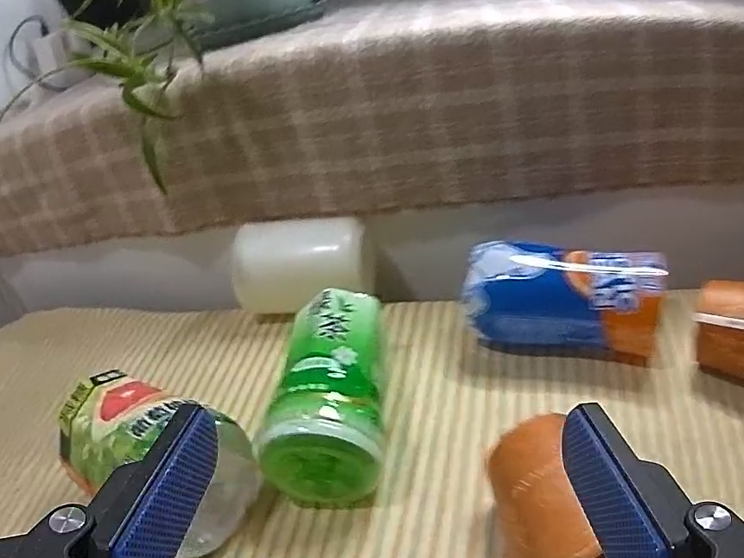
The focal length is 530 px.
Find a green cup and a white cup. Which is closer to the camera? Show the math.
Green cup: at (327, 388), depth ≈ 25.9 cm
White cup: at (302, 262), depth ≈ 37.7 cm
Depths: 25.9 < 37.7
Closer: green cup
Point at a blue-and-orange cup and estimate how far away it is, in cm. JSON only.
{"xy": [565, 302], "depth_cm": 30.0}
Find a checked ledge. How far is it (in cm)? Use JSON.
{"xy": [442, 108], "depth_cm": 34.6}
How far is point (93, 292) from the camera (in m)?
0.505
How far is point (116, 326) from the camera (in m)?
0.449
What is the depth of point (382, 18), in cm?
38.6
